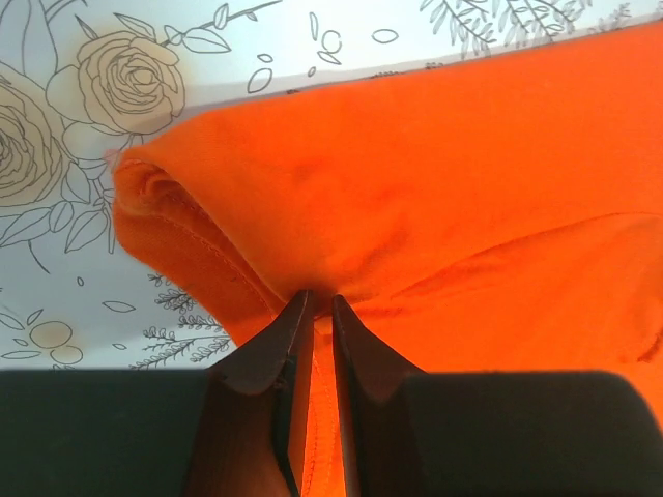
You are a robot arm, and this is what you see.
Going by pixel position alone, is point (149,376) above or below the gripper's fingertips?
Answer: below
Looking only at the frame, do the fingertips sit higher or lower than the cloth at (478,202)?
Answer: lower
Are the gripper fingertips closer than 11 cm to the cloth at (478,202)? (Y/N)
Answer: Y
